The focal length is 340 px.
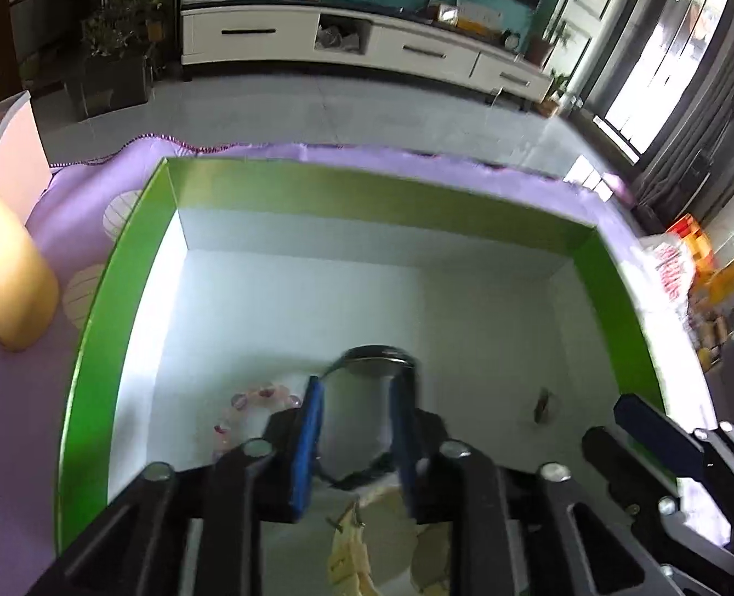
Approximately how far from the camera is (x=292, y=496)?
0.067 metres

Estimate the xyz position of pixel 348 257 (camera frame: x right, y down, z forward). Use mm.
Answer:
(-12, -26, 210)

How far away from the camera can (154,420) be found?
0.135m

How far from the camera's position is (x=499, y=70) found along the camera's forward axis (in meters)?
1.447

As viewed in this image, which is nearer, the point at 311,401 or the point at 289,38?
the point at 311,401

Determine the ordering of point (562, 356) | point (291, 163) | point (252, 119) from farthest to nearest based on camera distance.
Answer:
point (252, 119) > point (562, 356) > point (291, 163)

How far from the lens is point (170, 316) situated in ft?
0.545

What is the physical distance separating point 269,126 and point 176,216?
1.067 metres

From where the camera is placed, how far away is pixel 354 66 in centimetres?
136.0

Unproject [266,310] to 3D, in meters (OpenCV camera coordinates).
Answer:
(-0.057, 0.007, 0.184)

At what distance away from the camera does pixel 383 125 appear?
1196mm

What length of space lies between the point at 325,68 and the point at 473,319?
1.601 meters

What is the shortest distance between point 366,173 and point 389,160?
15.5 cm

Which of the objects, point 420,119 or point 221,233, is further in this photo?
point 420,119

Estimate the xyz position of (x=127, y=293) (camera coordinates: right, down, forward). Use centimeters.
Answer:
(-10.0, -0.2, 11.5)

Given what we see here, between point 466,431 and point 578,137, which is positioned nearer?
point 466,431

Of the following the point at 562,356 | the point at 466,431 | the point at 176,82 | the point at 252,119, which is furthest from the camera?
the point at 176,82

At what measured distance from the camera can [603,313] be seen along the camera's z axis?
0.187m

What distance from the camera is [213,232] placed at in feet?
0.594

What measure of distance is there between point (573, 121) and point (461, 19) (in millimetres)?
1366

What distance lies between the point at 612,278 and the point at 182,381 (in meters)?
0.265

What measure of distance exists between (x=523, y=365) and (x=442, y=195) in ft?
0.402

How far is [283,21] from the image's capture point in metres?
1.038
